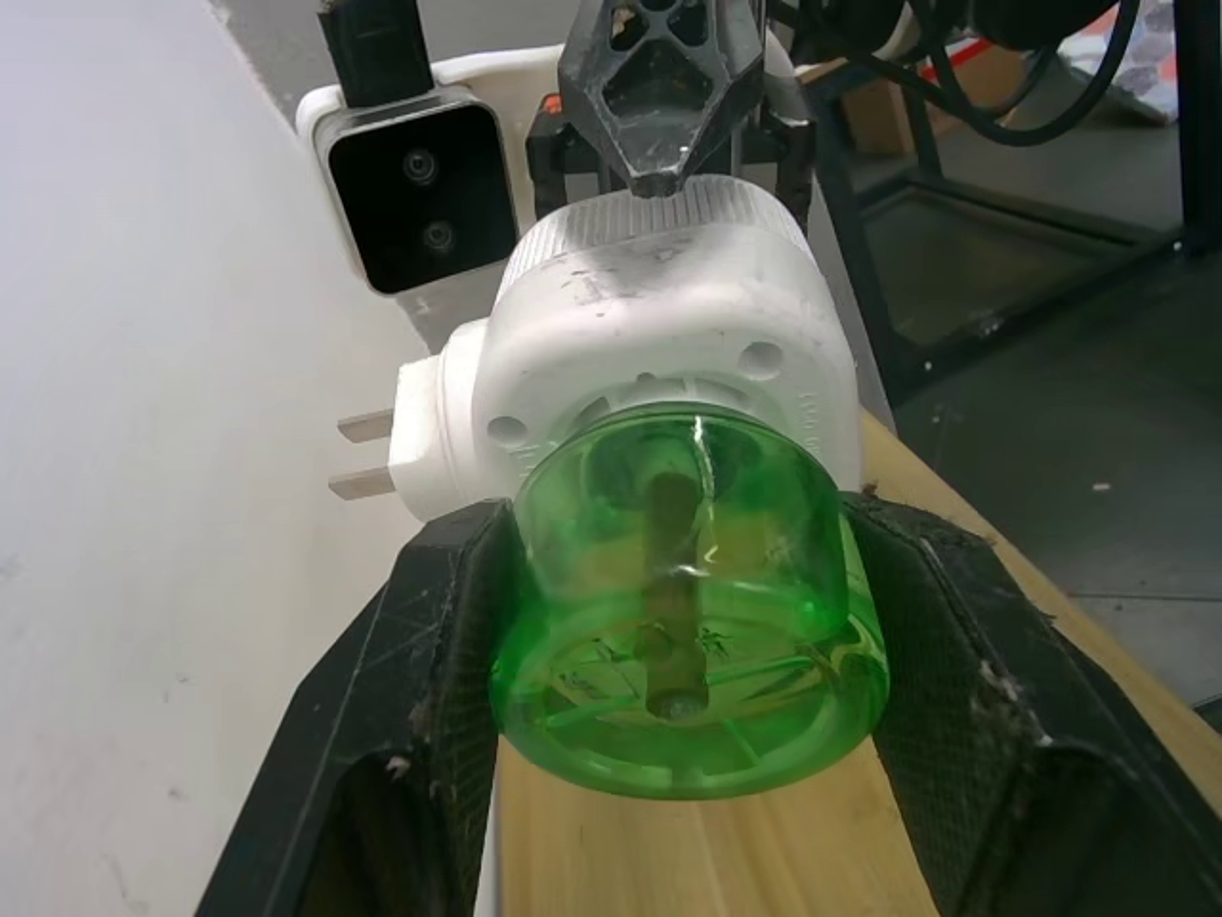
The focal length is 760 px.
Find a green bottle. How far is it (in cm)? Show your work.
Position in the image: (690, 644)
Endpoints: (689, 404), (689, 797)
Size in pixels = 797 − 404 = 393 px
Physical size ≈ 4.3 cm
Distance = focal length × physical size ÷ size in pixels = 760 × 4.3 ÷ 393 = 8.3 cm
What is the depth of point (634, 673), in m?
0.078
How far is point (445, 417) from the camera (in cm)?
11.4
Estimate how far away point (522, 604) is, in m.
0.082
